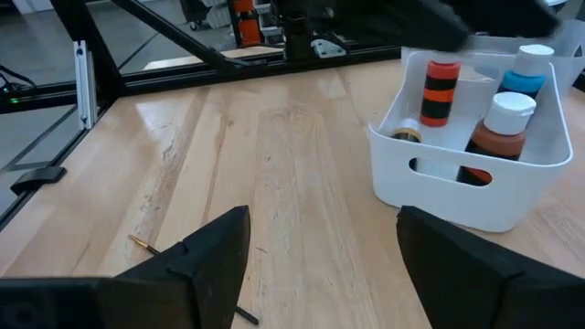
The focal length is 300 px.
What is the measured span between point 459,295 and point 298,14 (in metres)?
0.515

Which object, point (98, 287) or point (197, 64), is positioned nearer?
point (98, 287)

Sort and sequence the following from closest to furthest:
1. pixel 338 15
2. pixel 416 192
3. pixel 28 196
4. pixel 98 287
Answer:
pixel 98 287 → pixel 338 15 → pixel 416 192 → pixel 28 196

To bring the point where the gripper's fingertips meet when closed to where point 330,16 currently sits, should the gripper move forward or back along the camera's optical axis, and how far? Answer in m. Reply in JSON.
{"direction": "forward", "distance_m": 0.085}

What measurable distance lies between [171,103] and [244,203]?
0.985ft

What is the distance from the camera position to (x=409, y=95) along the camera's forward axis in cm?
36.3

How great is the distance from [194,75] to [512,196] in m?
0.526

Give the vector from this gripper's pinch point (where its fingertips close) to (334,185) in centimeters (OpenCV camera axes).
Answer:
(3.2, 0.2, 20.5)

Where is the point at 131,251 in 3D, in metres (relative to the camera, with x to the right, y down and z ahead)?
(-0.153, 0.081, 0.275)

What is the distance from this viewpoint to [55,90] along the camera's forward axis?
578 mm

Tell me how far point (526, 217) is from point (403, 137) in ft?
0.418

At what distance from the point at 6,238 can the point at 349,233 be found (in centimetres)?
35.4

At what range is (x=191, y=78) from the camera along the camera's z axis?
55.0cm

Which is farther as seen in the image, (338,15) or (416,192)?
(416,192)

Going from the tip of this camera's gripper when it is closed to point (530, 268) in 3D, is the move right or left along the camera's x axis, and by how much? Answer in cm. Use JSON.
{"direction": "right", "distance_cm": 3.9}

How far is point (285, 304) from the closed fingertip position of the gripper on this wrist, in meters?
0.142

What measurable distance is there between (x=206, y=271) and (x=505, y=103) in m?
0.234

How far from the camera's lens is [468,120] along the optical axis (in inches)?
14.28

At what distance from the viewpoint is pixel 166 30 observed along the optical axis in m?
0.498

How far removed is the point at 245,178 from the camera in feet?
1.110

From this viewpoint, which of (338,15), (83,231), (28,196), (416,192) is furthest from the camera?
(28,196)

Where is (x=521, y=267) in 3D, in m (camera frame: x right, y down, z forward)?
(0.048, 0.021, 0.062)

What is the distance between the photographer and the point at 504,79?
29.4 centimetres

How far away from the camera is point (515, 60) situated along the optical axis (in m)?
0.283

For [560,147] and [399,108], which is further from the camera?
[399,108]

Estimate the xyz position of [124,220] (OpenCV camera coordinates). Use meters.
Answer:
(-0.178, 0.058, 0.308)

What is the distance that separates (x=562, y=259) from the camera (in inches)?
8.81
